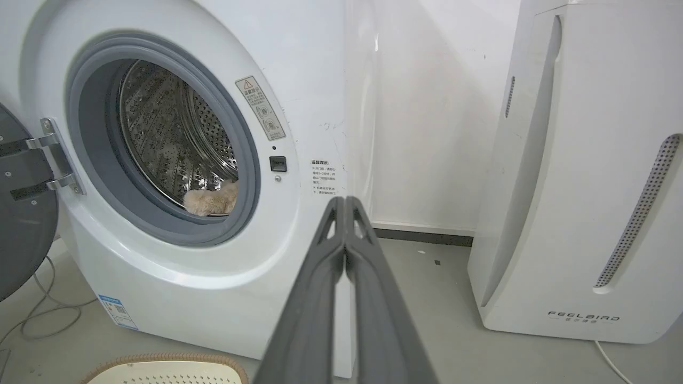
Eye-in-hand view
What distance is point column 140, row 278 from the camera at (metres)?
Somewhere near 0.520m.
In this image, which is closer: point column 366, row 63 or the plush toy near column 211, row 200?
Point column 366, row 63 is the nearer one.
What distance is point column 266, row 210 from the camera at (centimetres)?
Maybe 40.2cm.
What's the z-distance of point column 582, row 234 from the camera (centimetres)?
45.4cm from the camera.
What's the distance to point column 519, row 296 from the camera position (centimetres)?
55.5cm, roughly.
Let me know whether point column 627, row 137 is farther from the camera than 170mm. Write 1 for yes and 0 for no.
1
